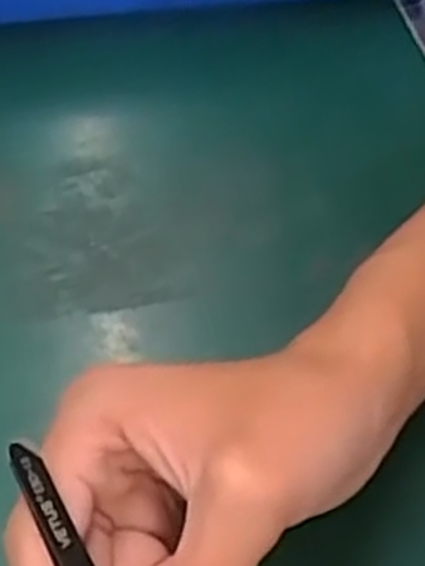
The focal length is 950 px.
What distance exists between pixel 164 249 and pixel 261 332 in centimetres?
5.9

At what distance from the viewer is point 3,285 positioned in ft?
1.35

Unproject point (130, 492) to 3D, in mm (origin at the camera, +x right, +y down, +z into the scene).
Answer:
(-25, 63, 290)

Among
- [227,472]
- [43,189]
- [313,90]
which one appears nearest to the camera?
[227,472]

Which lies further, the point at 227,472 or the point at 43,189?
the point at 43,189

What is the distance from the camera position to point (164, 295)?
413 millimetres

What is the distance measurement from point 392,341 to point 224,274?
0.402 feet

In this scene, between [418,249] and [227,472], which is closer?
[227,472]

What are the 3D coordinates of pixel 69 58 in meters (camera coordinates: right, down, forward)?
(-0.081, -0.128, 0.529)

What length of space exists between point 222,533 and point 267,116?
11.40 inches

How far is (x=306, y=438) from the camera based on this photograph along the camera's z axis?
270mm

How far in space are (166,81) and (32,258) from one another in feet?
0.49

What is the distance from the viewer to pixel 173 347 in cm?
40.2

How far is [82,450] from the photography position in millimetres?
275

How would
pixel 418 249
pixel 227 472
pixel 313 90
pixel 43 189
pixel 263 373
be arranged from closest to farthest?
pixel 227 472 → pixel 263 373 → pixel 418 249 → pixel 43 189 → pixel 313 90

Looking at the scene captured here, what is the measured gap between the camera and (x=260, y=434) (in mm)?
267

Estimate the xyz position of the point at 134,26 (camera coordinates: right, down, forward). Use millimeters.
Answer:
(-44, -148, 537)

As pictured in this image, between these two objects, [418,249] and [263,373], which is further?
[418,249]

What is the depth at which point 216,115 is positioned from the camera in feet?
1.66

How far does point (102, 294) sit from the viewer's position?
412mm

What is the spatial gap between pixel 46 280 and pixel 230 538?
19.2cm

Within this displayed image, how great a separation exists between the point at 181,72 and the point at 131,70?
0.03 m

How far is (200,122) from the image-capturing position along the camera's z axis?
19.65 inches
